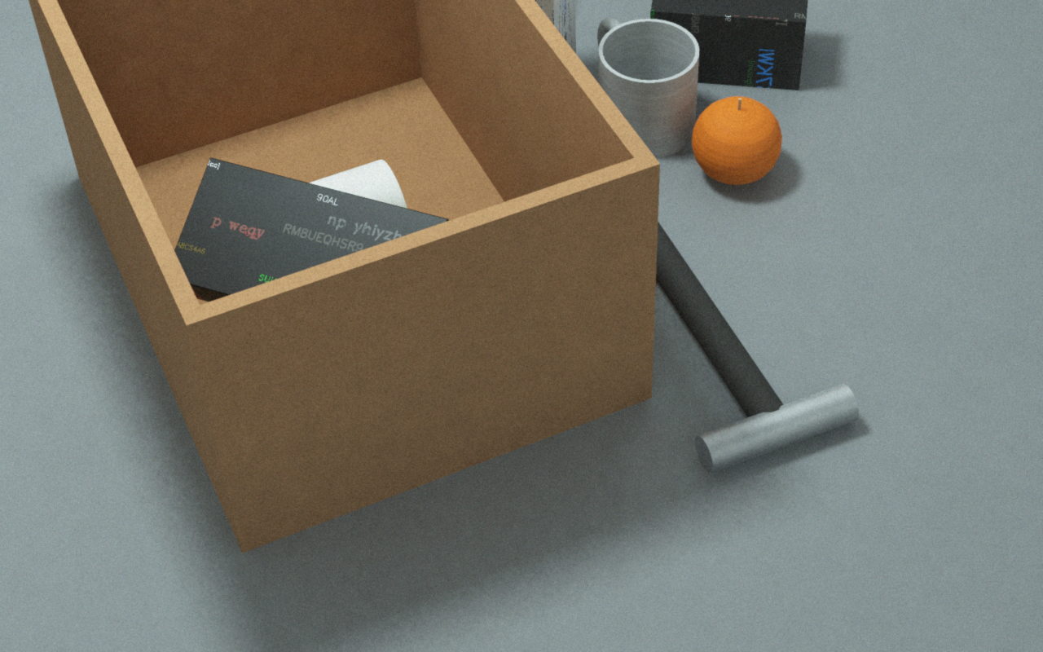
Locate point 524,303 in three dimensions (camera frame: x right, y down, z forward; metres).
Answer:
(0.002, -0.014, 1.134)

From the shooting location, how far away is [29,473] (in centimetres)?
123.3

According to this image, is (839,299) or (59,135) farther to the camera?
(59,135)

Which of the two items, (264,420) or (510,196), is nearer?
(264,420)

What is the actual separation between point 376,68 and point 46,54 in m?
0.275

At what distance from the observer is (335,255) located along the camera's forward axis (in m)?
1.222

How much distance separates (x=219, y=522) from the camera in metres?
1.200

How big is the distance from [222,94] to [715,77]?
397mm

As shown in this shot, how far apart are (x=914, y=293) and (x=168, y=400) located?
542mm

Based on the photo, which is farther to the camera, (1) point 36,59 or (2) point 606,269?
(1) point 36,59

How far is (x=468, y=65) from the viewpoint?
4.467 feet

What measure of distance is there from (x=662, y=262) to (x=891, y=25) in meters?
0.364

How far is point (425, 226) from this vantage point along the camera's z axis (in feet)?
3.997

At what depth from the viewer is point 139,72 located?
4.505 feet

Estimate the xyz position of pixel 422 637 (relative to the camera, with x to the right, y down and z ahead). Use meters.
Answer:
(-0.062, 0.195, 1.135)

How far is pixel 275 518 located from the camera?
1.173 meters

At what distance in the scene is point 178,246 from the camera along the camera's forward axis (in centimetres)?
124.0

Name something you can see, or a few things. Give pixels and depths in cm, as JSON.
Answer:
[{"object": "hammer", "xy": [743, 378], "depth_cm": 123.9}, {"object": "box", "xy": [743, 39], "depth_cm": 144.7}]
